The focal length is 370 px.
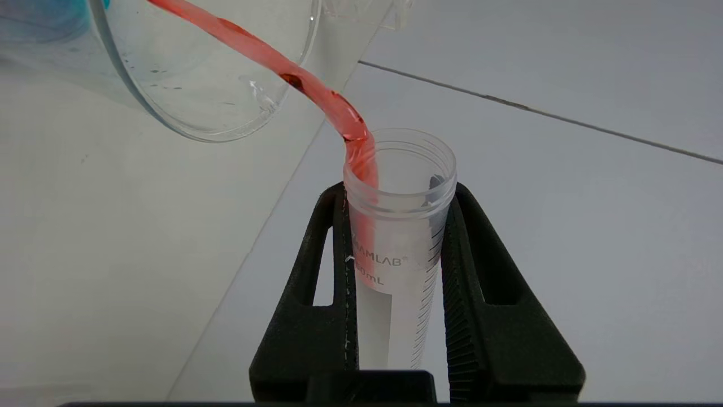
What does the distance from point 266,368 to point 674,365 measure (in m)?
0.338

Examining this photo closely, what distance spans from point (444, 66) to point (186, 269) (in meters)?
0.330

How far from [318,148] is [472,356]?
0.317 metres

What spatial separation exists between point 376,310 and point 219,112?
0.172 meters

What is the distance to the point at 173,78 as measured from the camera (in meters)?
0.205

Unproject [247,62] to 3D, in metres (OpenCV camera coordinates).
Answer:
(-0.082, -0.102, 0.257)

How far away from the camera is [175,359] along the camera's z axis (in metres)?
0.303

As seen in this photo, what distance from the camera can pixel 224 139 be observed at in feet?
0.863

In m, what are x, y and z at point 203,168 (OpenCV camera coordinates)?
(-0.111, -0.027, 0.253)

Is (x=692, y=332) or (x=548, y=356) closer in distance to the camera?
(x=548, y=356)

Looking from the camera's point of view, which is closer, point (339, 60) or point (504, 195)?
point (504, 195)

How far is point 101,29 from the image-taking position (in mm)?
154

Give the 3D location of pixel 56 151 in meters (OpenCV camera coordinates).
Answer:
(-0.137, -0.025, 0.162)

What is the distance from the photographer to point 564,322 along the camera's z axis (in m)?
0.303

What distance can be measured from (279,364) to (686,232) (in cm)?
37.8

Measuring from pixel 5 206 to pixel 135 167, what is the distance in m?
0.060

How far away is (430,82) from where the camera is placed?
40.5cm

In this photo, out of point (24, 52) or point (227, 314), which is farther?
point (227, 314)

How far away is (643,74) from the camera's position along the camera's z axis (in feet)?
1.234

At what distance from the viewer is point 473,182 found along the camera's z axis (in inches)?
13.98

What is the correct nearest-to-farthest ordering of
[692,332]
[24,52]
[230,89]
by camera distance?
[24,52] → [230,89] → [692,332]

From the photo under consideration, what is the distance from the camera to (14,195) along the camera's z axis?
0.154 m

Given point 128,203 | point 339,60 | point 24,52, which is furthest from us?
point 339,60
